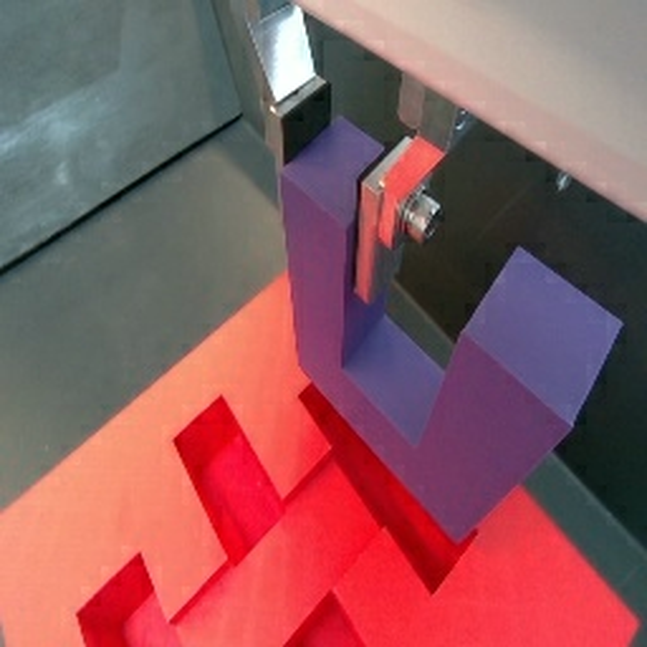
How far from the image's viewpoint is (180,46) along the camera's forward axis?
415mm

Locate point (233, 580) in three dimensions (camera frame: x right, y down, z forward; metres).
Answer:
(-0.042, 0.098, 0.198)

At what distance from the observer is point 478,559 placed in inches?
7.37

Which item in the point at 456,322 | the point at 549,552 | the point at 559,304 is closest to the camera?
the point at 559,304

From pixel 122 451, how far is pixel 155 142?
27.6cm

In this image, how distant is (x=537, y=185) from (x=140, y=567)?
0.888ft

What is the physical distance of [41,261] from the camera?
1.207 ft

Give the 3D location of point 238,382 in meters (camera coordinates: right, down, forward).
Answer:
(-0.047, 0.027, 0.238)

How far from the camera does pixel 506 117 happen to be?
0.07 metres

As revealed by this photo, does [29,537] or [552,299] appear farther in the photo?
[29,537]

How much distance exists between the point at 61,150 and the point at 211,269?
0.584 feet

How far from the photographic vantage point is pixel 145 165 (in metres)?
0.41

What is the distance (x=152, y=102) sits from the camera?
0.41m

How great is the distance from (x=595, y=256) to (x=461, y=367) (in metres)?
0.15

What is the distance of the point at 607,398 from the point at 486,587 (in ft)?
0.38

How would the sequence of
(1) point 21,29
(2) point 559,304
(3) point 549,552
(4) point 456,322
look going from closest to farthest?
(2) point 559,304 < (3) point 549,552 < (4) point 456,322 < (1) point 21,29

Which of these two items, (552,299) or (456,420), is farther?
(456,420)

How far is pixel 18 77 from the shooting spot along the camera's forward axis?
1.188ft

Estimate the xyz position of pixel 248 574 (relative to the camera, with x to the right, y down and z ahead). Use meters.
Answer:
(-0.034, 0.096, 0.199)

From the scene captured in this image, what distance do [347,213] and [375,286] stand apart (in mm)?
26

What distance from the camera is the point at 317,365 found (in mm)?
196

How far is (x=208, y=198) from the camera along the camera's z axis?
1.283 ft
